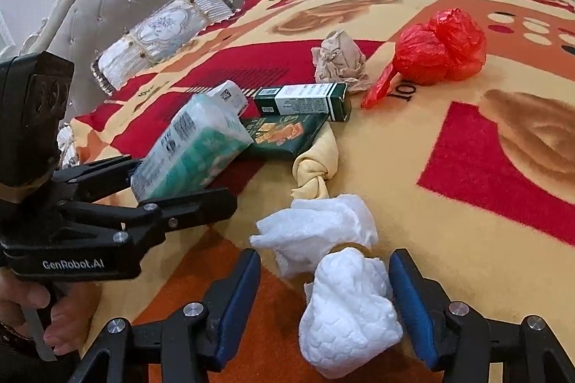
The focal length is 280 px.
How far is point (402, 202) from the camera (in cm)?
14.5
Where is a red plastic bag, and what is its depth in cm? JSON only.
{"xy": [439, 46], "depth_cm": 17.2}
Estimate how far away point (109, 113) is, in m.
0.593
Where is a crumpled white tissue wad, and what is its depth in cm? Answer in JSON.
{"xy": [349, 320], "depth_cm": 7.8}
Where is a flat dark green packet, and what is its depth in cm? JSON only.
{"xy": [282, 135], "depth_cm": 18.4}
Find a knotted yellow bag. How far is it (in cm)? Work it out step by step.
Position in the image: (313, 172)
Endpoints: (295, 158), (338, 162)
Size in the image = √((338 − 295)² + (162 − 158)²) = 43 px
True size ≈ 2.5 cm
Depth = focal length × true size / size in the image = 280 × 2.5 / 43 = 16.3 cm
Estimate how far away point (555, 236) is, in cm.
10.3
